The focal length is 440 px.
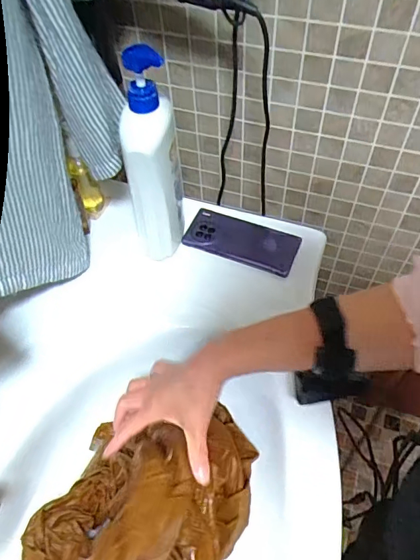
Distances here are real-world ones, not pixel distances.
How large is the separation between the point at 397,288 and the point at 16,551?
1.845 ft

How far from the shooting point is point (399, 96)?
599 mm

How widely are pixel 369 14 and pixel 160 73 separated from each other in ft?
1.041

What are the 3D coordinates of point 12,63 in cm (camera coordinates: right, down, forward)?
(-19.1, -20.9, 42.9)

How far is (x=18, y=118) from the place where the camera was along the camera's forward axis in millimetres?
461

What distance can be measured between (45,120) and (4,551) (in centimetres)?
53.0

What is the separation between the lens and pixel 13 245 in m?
0.528

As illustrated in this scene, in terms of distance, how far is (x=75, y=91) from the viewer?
498 millimetres

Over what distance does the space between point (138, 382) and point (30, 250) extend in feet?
0.702

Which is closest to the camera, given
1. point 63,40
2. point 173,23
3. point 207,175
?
point 63,40

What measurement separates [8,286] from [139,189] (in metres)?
0.198

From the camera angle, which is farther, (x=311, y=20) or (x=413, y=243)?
(x=413, y=243)

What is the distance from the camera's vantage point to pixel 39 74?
0.467 meters

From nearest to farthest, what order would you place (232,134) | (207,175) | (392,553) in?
1. (392,553)
2. (232,134)
3. (207,175)

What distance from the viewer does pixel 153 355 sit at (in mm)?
643

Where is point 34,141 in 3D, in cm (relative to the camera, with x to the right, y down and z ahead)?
(-19.3, -15.1, 48.5)

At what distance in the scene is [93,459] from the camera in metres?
0.636

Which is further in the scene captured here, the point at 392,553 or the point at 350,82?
the point at 350,82

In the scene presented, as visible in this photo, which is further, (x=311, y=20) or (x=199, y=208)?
(x=199, y=208)

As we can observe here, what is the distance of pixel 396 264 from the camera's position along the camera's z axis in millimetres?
865

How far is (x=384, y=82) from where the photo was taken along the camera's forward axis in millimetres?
594

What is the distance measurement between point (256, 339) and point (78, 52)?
34.9 centimetres

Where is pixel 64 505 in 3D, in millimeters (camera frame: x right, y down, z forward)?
(-191, 296, 582)
